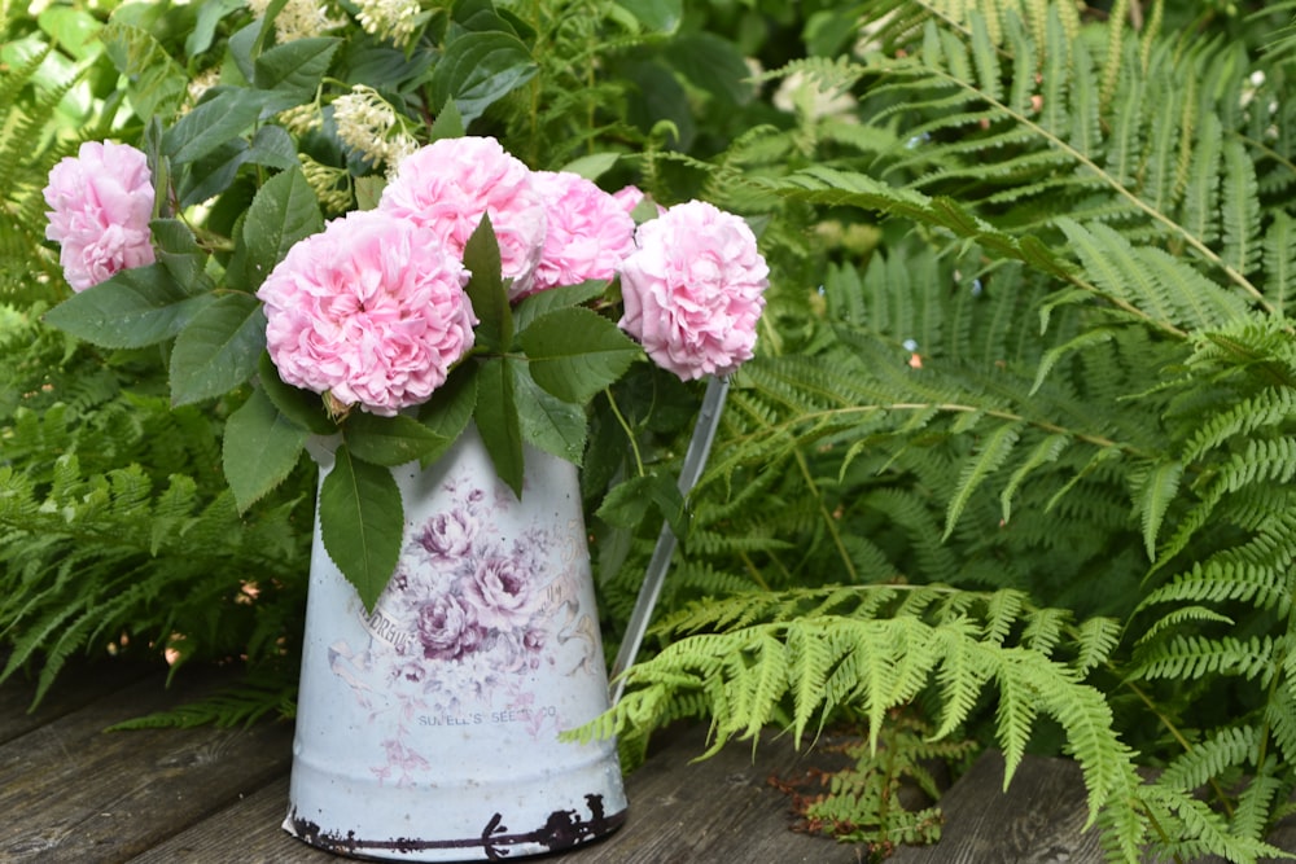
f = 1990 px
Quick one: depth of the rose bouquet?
888 millimetres

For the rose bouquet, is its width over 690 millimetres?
no

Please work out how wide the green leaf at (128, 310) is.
37 millimetres

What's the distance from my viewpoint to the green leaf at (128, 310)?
924 millimetres

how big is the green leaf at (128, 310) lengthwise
78 millimetres

